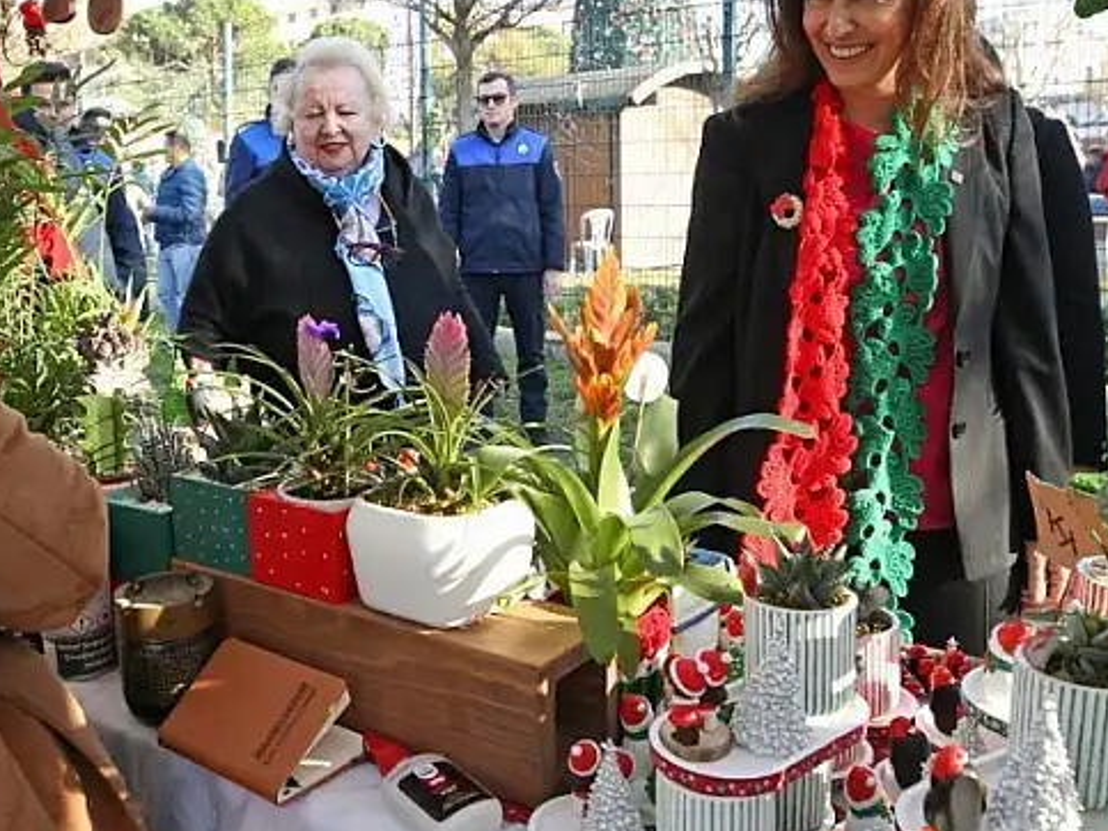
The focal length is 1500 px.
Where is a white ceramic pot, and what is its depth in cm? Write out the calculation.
Location: (441, 561)
Edge pixels: (352, 565), (535, 556)
Apparent size = √((535 - 352)² + (565 - 556)²) = 183 px
True size ≈ 16.3 cm
Depth = focal length · true size / apparent size = 1500 · 16.3 / 183 = 133.6 cm
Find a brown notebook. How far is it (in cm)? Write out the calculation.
Location: (262, 721)
Edge pixels: (175, 703), (359, 747)
Apparent size = √((359 - 175)² + (747 - 703)²) = 189 px
True size ≈ 17.6 cm
Depth = focal length · true size / apparent size = 1500 · 17.6 / 189 = 139.7 cm
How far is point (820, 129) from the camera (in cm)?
182.7
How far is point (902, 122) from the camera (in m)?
1.75
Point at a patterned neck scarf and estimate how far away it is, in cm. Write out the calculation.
Location: (861, 347)
Edge pixels: (856, 581), (902, 111)
Apparent size = √((902 - 856)² + (581 - 111)²) = 472 px
True size ≈ 54.8 cm
Depth = focal length · true size / apparent size = 1500 · 54.8 / 472 = 174.2 cm
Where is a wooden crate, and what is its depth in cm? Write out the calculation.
Location: (443, 680)
Edge pixels: (219, 597), (602, 731)
Apparent size = √((602 - 219)² + (731 - 597)²) = 406 px
True size ≈ 36.0 cm
Depth = focal length · true size / apparent size = 1500 · 36.0 / 406 = 133.0 cm
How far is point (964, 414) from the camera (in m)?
1.75
